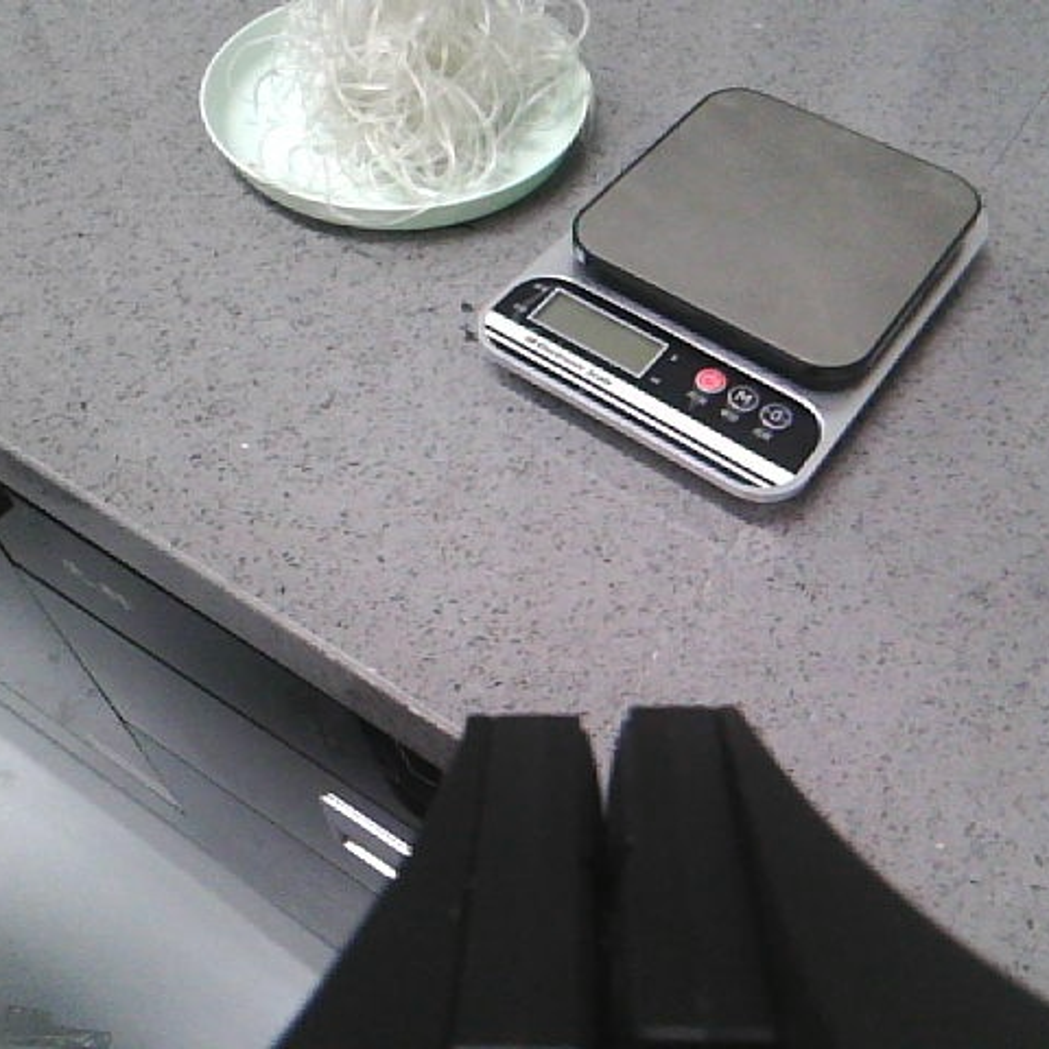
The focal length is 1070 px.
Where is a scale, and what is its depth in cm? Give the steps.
Location: (724, 307)
Endpoints: (613, 183), (880, 381)
Size in the image = √((880 − 613)² + (381 − 183)²) = 332 px
Physical size ≈ 14.0 cm
Distance from the camera = focal length × physical size ÷ size in the image = 1070 × 14.0 ÷ 332 = 45.1 cm
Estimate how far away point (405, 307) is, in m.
0.46
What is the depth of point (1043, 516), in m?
0.41
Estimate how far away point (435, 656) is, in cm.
36.3
